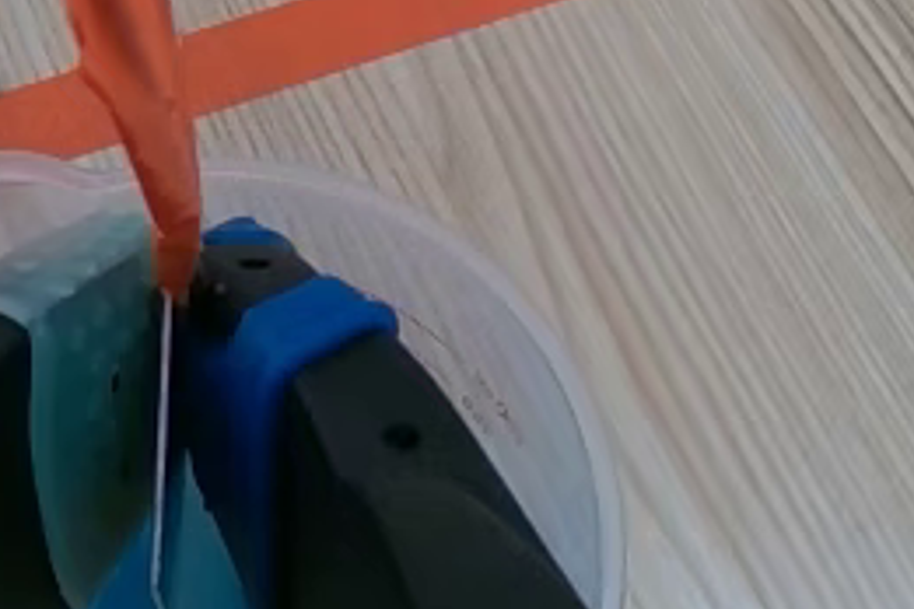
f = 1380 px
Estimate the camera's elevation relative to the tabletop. 245 mm
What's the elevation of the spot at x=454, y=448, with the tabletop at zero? 156 mm
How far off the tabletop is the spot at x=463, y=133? 0 mm
